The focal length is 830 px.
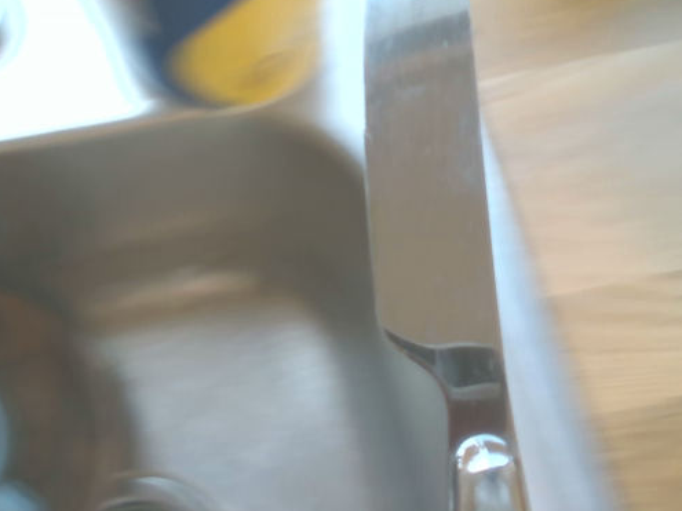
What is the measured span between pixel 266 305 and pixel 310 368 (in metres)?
0.049

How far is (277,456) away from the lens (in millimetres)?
521

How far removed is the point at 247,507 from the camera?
511mm

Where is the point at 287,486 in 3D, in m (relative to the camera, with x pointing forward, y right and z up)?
(0.516, -0.033, -0.142)

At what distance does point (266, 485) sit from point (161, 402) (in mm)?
82

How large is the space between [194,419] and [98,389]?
0.062 metres

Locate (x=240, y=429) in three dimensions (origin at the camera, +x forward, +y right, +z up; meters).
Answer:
(0.525, -0.063, -0.109)

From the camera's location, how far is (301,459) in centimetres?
52.1

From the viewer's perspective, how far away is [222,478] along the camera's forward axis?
0.515 metres

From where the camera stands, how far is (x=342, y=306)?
20.53 inches

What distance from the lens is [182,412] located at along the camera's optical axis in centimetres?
52.1

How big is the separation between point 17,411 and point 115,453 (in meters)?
0.063

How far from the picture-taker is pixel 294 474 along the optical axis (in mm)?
518

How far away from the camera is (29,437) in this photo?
1.564 ft

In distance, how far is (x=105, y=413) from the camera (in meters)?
0.502

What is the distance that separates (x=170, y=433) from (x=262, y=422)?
0.057 metres

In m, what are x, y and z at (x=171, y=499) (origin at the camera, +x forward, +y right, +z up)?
(0.507, -0.102, -0.147)
